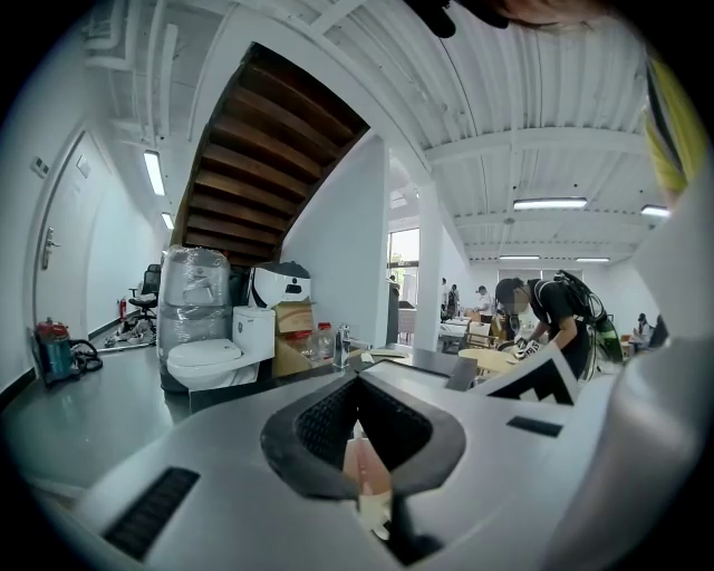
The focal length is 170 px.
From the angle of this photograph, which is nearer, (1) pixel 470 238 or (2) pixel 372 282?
(2) pixel 372 282

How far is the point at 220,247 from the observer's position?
186.2cm

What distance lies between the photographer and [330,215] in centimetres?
170.0

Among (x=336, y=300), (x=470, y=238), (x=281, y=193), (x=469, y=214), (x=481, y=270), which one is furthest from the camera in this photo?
(x=481, y=270)

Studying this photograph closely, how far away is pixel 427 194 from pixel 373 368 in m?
2.111

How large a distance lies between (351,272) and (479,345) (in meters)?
1.732

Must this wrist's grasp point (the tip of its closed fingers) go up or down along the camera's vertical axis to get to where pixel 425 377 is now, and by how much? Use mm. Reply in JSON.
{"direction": "down", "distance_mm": 308}

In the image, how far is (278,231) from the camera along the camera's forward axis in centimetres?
215.9

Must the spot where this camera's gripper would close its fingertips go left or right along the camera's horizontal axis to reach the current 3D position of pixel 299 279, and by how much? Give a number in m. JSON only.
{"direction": "left", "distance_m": 0.560}

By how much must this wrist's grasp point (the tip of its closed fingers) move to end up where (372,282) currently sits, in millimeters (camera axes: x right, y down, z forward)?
(114, -87, 1240)

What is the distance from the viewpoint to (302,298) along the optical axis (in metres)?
1.595

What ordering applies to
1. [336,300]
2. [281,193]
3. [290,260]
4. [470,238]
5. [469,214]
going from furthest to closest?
1. [470,238]
2. [469,214]
3. [290,260]
4. [281,193]
5. [336,300]

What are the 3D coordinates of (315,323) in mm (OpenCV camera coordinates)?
(-439, 391, 1718)

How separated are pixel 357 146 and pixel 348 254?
1256 millimetres

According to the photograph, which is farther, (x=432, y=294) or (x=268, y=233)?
(x=268, y=233)

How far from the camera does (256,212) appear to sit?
5.933 feet

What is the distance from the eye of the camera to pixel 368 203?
141.5 centimetres

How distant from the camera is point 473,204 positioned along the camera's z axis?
248.1 cm

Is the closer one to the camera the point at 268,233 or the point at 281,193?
the point at 281,193

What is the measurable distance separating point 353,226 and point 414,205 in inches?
101.55

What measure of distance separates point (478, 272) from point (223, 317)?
588.8 centimetres

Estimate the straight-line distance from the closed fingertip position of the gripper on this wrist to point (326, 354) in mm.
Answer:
1278

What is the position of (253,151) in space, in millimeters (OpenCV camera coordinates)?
(-1001, -1323, 1219)

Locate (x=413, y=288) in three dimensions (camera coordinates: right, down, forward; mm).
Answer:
(1347, 35, 3904)

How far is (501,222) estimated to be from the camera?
8.093 ft

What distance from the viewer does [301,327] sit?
1.307m

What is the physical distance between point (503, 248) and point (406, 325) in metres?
4.198
